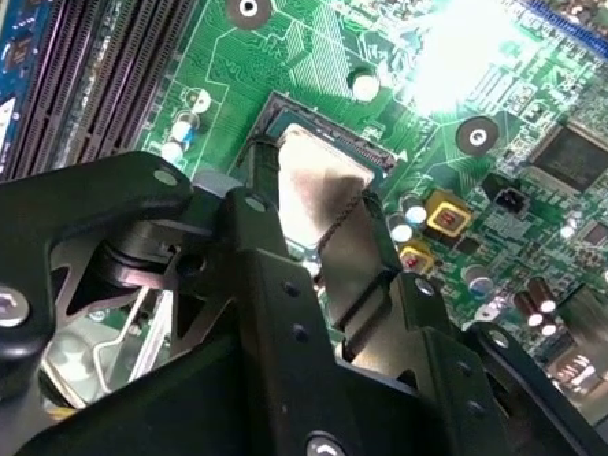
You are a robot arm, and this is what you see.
Q: How far back from the lens is pixel (453, 232)? I need it in cm. A rough figure will do.
A: 17cm
Q: How far back from the lens is pixel (326, 267)? I need it in cm. A rough figure will do.
A: 16cm
Q: How far back from the lens is the cpu seen at (314, 178)? I need it in cm. A rough figure will do.
A: 16cm
Q: How far back from the lens is pixel (55, 177)? I need it in cm. A rough figure will do.
A: 9cm
Q: How far back from the lens is pixel (515, 390)? I need it in cm. A rough figure will do.
A: 12cm
Q: How far back from the lens is pixel (358, 13)? I need it in cm. A rough figure will do.
A: 14cm
Q: In this picture, how far from the camera is pixel (343, 234)? I need it in cm. A rough figure will do.
A: 16cm
